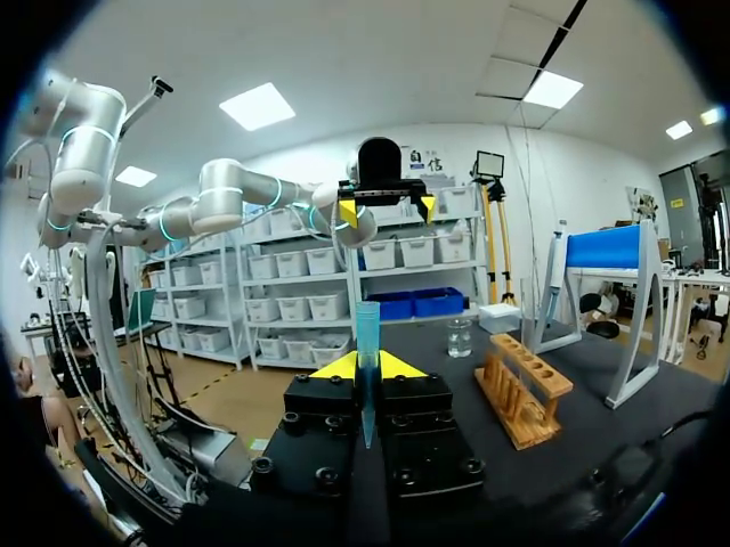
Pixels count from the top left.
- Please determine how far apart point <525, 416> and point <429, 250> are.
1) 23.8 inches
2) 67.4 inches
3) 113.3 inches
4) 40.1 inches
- 2
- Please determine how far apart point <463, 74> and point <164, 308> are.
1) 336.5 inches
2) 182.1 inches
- 2
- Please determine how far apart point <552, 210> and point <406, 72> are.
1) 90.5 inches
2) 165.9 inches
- 1
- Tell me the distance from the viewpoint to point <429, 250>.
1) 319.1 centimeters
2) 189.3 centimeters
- 2
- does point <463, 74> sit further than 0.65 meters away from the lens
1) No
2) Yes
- 2
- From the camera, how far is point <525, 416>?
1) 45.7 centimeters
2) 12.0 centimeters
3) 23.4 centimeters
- 3
